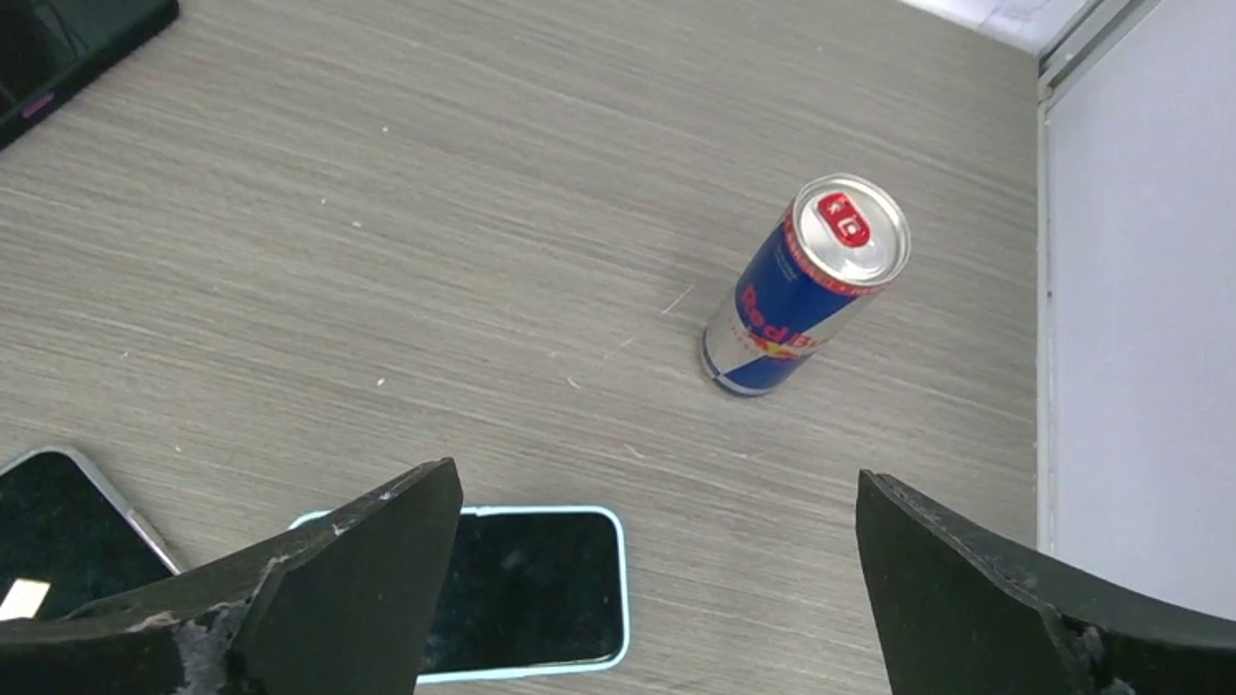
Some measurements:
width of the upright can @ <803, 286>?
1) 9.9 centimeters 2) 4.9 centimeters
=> 2
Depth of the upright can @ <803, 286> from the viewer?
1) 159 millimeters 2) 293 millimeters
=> 2
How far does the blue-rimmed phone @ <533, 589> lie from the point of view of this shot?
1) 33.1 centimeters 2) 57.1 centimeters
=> 1
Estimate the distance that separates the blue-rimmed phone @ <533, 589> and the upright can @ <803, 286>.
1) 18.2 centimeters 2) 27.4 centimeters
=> 1
